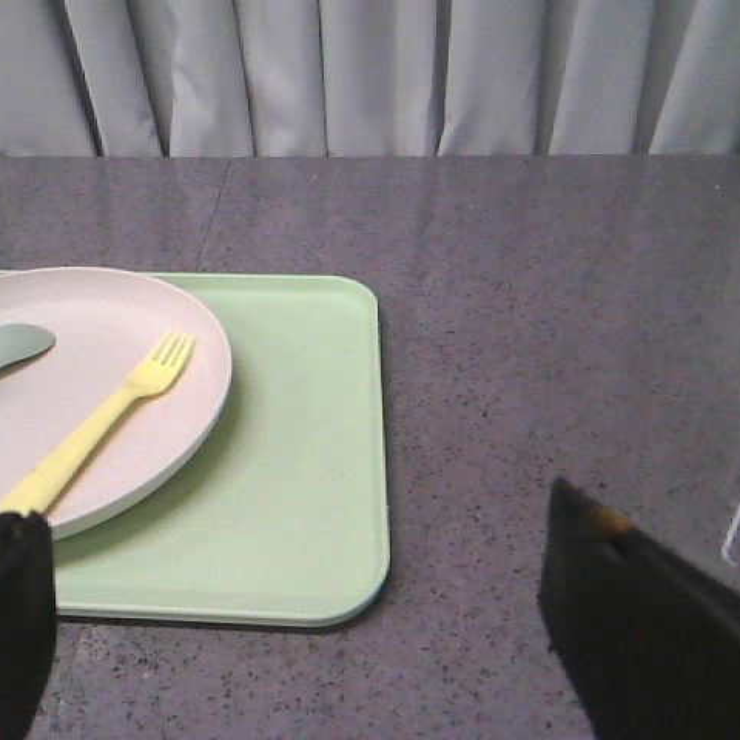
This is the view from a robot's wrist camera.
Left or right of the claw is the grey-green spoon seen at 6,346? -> Left, that's it.
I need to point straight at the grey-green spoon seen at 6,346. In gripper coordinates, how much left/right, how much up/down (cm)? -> You'd move 16.5 centimeters left and 8.3 centimeters down.
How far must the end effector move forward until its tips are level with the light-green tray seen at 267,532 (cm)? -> About 20.4 centimeters.
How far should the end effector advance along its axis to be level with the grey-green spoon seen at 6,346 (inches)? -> Around 12.7 inches forward.
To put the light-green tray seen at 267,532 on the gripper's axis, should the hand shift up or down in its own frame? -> Shift down.
